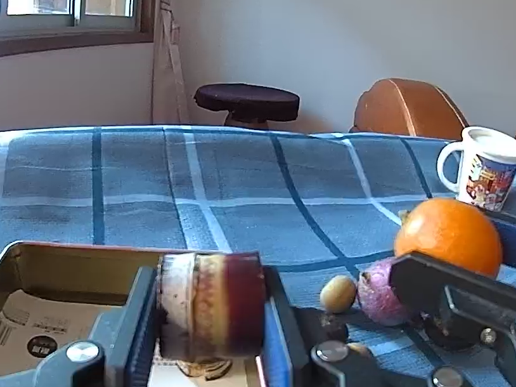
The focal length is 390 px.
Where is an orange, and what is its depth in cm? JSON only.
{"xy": [451, 235], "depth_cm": 10.2}
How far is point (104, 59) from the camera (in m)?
1.891
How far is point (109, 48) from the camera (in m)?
1.915
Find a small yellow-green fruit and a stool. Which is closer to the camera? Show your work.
Small yellow-green fruit: at (338, 293), depth ≈ 25.0 cm
Stool: at (248, 101), depth ≈ 205.3 cm
Depths: 25.0 < 205.3
Closer to the camera: small yellow-green fruit
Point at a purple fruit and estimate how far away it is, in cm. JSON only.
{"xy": [381, 301], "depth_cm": 22.4}
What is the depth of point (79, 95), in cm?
174.5
